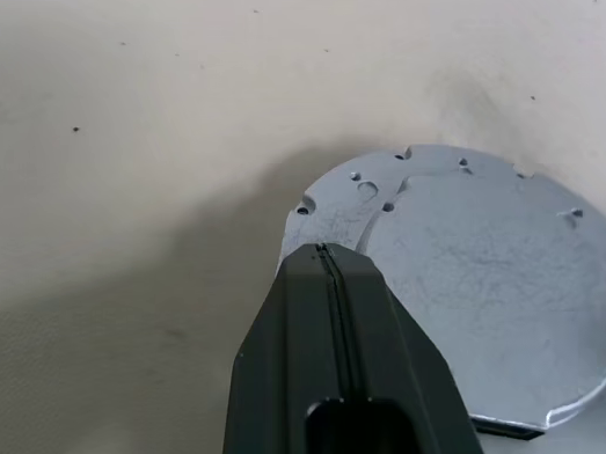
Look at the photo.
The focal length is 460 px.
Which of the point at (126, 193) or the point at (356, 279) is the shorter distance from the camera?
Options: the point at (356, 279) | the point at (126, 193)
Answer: the point at (356, 279)
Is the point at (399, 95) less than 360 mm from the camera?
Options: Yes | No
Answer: Yes
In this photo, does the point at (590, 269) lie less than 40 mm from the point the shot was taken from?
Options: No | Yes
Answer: No
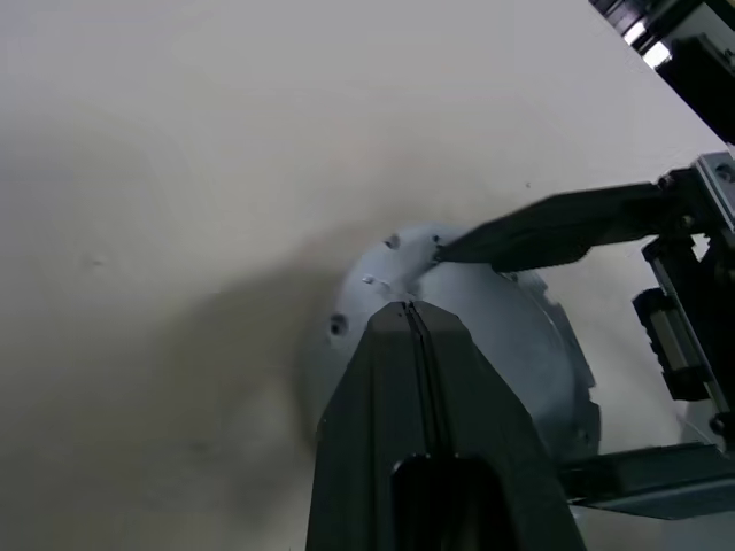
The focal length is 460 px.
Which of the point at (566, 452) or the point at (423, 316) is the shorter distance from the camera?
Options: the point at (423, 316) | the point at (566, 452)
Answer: the point at (423, 316)
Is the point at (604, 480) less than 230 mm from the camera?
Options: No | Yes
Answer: Yes
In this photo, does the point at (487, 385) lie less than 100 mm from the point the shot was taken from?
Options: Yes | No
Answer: Yes
